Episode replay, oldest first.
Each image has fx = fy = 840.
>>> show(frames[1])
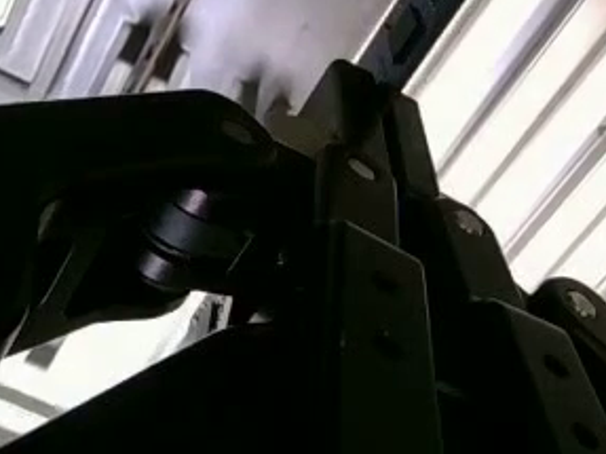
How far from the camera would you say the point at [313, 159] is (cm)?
12.0 centimeters
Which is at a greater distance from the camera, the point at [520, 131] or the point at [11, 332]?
the point at [520, 131]
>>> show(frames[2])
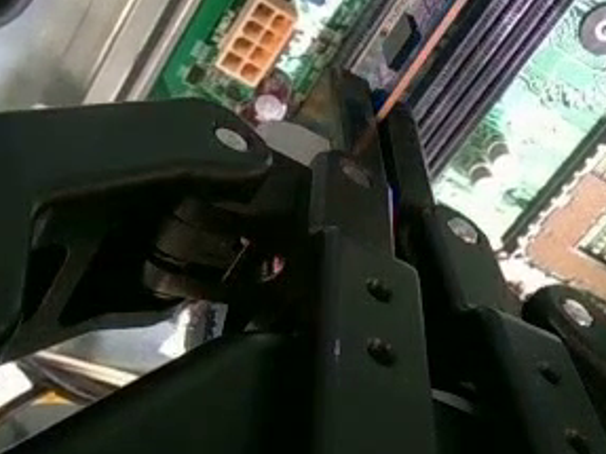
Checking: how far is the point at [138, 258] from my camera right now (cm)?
10.8 centimeters
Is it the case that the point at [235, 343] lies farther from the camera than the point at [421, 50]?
no
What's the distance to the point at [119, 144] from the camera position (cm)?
9.7 centimeters
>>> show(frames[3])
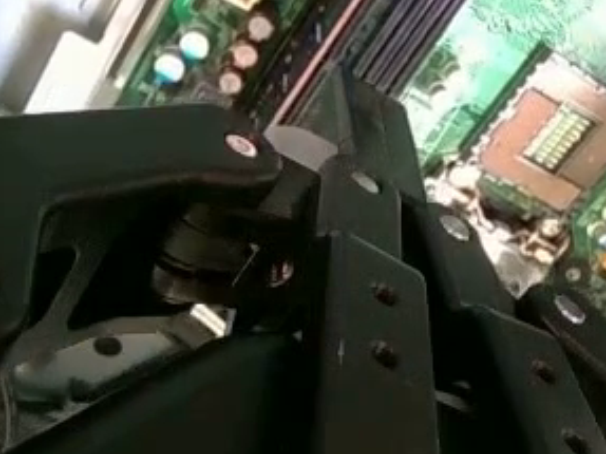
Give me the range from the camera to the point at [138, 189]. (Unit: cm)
9.3 centimeters
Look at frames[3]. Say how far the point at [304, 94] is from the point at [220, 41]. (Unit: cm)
3.6 centimeters
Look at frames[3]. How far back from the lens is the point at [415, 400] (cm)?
7.8 centimeters
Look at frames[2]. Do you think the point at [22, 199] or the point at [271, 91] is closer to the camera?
the point at [22, 199]
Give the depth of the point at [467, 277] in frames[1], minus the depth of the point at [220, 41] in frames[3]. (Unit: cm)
-12.1 centimeters
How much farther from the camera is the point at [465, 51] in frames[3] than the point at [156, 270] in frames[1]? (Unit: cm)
12.6 centimeters
